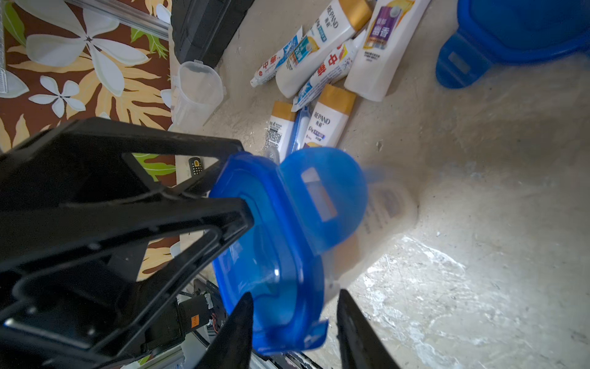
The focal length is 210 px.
**What distance is the blue lid seen at (515,32) from the robot's fingertips? (in cm)**
19.4

